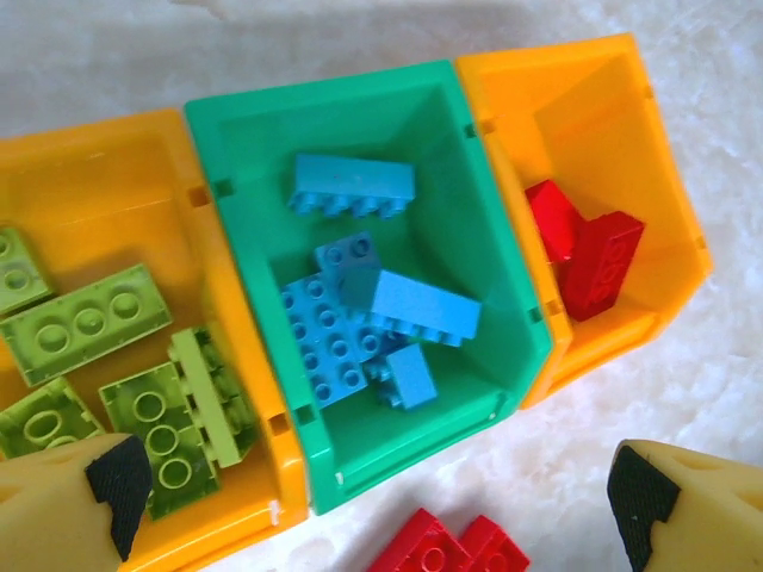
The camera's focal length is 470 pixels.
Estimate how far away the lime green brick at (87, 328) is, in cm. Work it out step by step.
Real span ≈ 3.2 cm
Edge pixels: (71, 294), (100, 357)
Span in the image = √((100 - 71)² + (357 - 294)²) = 69 px
Depth = focal length · real span / span in the image = 470 · 3.2 / 69 = 21.8 cm
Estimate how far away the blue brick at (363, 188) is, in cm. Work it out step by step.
Real span ≈ 6.2 cm
Edge pixels: (296, 183), (414, 193)
Span in the image = √((414 - 296)² + (193 - 183)²) = 118 px
Depth = focal length · real span / span in the image = 470 · 6.2 / 118 = 24.7 cm
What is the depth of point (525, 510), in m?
0.292
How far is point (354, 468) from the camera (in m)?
0.212
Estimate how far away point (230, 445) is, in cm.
20.6
